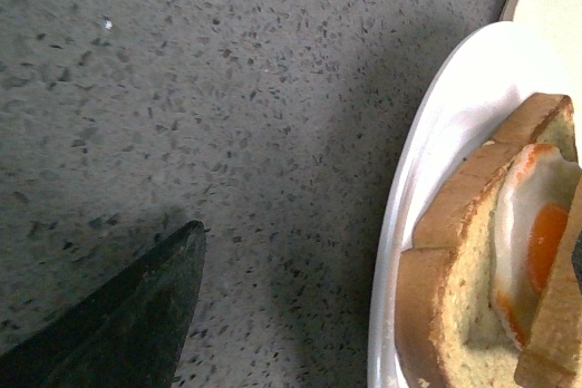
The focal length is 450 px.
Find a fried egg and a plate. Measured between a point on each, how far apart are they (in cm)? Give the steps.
Fried egg: at (535, 197), depth ≈ 18.7 cm
Plate: at (503, 64), depth ≈ 18.5 cm
Offset in the image plane ≈ 5.8 cm
Depth offset = 18.7 − 18.5 = 0.2 cm
Distance = √(offset in the image plane² + depth offset²) = √(5.8² + 0.2²) = 5.8 cm
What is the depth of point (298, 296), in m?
0.135
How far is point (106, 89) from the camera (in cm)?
9.4
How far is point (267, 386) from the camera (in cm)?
12.6
